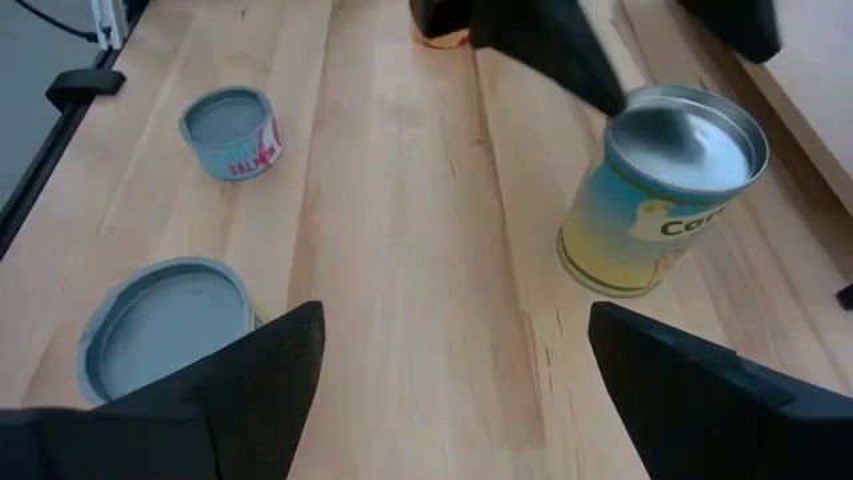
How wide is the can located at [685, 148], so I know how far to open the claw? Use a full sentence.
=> Side to side, the width of the can located at [685, 148] is about 6.3 centimetres.
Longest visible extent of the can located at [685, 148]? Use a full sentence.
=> The true length of the can located at [685, 148], not its pixel size, is 11.7 centimetres.
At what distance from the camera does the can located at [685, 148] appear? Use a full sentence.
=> The can located at [685, 148] sits 18.9 centimetres from the camera.
